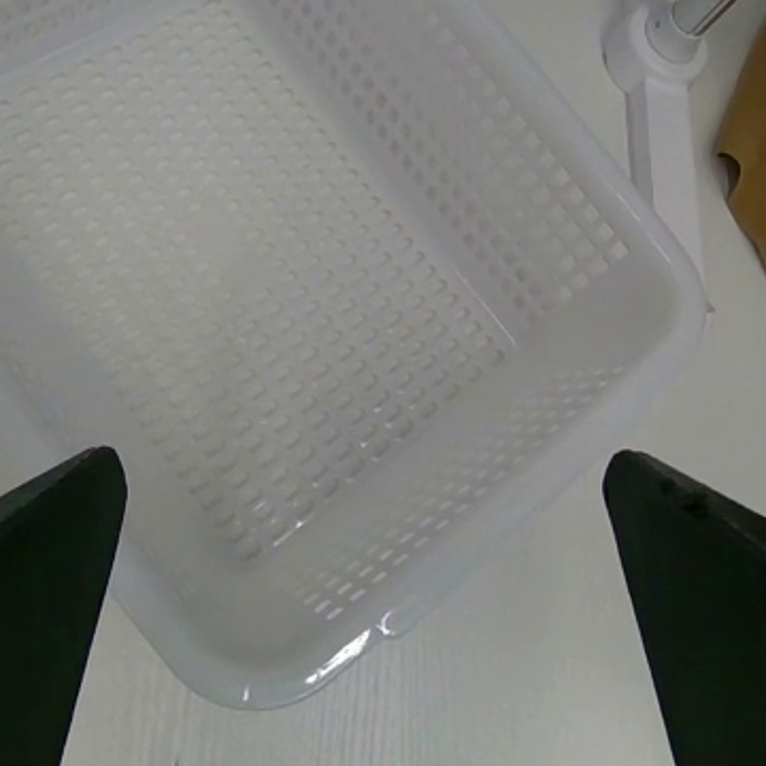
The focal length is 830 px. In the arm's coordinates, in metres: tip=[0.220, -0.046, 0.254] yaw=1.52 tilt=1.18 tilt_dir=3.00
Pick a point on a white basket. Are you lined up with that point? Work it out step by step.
White basket: pixel (192, 162)
Where the gripper would land if it went straight down: (249, 560)
Error right in the picture ~ -0.041 m
Error up in the picture ~ 0.198 m
Picture right, in the arm's axes = (cos(yaw), sin(yaw)) = (cos(1.52), sin(1.52)) = (0.051, 0.999)
Picture up, in the arm's axes = (-sin(yaw), cos(yaw)) = (-0.999, 0.051)
Move = error right * picture right + error up * picture up = -0.041 * (0.051, 0.999) + 0.198 * (-0.999, 0.051) = (-0.200, -0.031) m
Target = tip + move = (0.220, -0.046) + (-0.200, -0.031) = (0.020, -0.077) m
Distance to move = sqrt((-0.200)**2 + (-0.031)**2) = 0.202 m
Lined up (within 0.02 m)? 0.202 >= 0.02, so no
